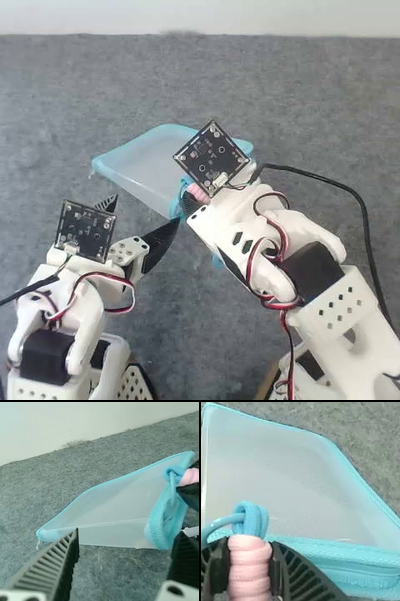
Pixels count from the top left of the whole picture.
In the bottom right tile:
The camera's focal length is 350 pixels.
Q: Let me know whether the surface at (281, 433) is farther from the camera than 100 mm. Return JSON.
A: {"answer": true}
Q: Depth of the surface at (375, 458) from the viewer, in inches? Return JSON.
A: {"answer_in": 13.9}
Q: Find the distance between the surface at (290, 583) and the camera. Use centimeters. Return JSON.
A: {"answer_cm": 10.9}
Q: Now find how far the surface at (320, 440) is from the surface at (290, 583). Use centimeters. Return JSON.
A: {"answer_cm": 24.7}
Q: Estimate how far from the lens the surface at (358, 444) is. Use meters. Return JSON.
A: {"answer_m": 0.355}
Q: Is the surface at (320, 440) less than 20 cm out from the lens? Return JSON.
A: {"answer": false}
